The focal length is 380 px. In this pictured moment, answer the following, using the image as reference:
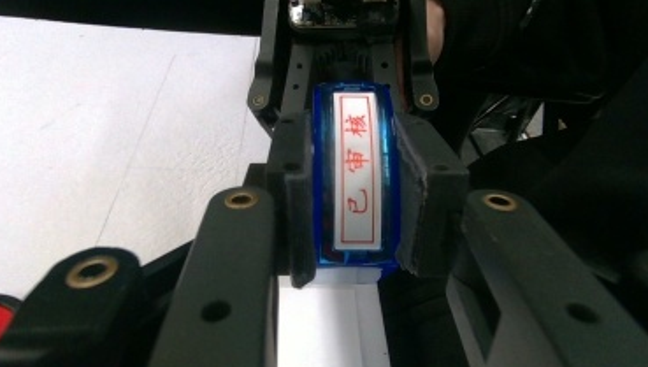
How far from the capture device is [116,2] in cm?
62.1

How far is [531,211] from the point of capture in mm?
77

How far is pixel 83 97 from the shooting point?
0.376 meters

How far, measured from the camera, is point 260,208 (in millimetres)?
78

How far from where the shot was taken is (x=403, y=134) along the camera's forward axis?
0.106 metres

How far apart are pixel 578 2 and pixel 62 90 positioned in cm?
47.6

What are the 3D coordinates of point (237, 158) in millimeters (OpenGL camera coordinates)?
(-77, 22, -343)

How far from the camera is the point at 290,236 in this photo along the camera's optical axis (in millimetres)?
90

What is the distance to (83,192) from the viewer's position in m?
0.297

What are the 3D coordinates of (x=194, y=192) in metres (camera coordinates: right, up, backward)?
(-0.106, -0.007, -0.311)

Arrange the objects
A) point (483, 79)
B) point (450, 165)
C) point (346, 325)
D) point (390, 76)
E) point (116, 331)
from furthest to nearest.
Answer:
point (483, 79) > point (346, 325) > point (390, 76) > point (450, 165) > point (116, 331)

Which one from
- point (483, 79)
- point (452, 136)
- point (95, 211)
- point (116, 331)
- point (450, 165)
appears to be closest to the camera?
point (116, 331)

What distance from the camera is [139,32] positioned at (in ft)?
1.547

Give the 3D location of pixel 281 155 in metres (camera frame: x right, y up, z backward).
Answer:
(-0.010, 0.007, -0.094)

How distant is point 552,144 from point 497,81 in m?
0.074

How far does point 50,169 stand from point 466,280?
13.43 inches

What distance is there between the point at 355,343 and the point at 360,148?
174 mm

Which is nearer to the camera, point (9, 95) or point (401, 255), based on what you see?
point (401, 255)

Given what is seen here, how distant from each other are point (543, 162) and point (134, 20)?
64.8cm

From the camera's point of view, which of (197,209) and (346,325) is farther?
(197,209)

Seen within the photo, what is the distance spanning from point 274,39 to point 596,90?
0.324 metres

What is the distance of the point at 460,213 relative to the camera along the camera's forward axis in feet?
0.282

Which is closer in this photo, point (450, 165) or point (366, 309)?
point (450, 165)
